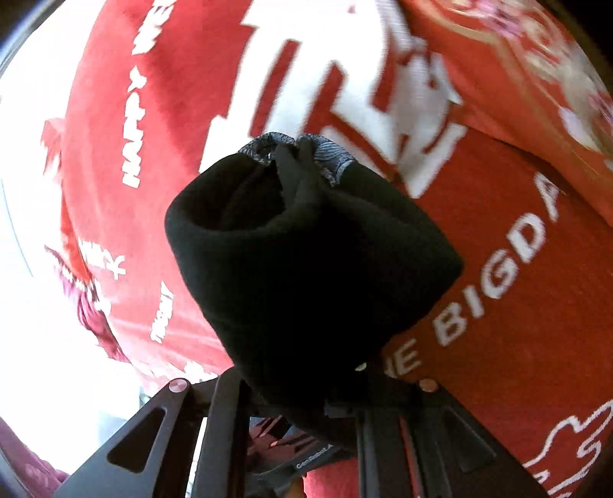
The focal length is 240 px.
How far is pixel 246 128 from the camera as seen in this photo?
212mm

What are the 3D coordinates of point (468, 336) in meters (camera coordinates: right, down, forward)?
(0.123, 0.057, 0.137)

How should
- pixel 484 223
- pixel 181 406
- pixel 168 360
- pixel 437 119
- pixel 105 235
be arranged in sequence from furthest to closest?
pixel 168 360 → pixel 105 235 → pixel 437 119 → pixel 484 223 → pixel 181 406

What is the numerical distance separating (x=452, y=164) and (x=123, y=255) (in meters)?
0.543

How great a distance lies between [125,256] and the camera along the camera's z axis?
374 mm

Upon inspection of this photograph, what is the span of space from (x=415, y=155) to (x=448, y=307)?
0.555 feet

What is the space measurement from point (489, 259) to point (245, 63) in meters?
0.280

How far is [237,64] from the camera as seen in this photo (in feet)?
0.573

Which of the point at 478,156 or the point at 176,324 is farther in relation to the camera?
the point at 176,324

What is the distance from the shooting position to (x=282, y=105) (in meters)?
0.190

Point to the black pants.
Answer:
(306, 268)

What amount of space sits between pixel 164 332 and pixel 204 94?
57.0 centimetres

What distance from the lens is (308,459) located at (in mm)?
195

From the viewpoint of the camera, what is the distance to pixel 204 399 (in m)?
0.066

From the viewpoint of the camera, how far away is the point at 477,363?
0.123m

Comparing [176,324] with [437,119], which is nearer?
[437,119]

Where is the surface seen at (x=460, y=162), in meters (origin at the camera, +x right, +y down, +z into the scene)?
(0.150, -0.092, 0.175)

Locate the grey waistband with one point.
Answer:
(325, 157)

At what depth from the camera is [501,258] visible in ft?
0.417
